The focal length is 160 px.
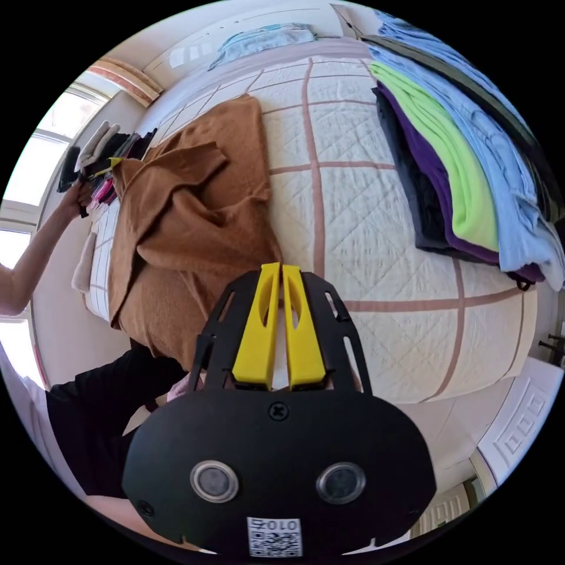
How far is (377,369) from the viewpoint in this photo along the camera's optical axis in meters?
0.149

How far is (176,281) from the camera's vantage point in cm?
23.3

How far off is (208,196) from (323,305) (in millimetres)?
237

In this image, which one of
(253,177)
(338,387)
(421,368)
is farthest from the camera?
(253,177)

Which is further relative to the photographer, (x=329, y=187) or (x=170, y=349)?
(x=170, y=349)

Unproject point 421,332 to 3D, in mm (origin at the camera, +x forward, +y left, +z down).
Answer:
(134, -148, 48)

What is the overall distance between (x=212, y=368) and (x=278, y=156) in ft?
0.866

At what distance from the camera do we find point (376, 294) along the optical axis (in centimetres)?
15.3

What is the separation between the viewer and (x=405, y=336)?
140 mm

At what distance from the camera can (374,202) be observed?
0.518 feet

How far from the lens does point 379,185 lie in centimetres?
15.7

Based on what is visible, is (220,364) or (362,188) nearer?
(220,364)

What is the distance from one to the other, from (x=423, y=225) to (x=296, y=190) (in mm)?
151

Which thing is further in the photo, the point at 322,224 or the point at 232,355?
the point at 322,224

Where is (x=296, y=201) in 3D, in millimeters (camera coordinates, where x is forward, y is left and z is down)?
(183, -18, -104)

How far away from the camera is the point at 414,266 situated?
0.142m

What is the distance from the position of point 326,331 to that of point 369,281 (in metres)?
0.109

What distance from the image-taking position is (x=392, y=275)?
14.8 cm

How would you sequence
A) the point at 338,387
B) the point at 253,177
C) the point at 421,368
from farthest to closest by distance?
the point at 253,177 → the point at 421,368 → the point at 338,387

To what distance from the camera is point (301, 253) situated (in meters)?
0.177

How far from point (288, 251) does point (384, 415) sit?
167mm

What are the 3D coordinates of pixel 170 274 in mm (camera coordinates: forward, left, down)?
(238, 188, -22)
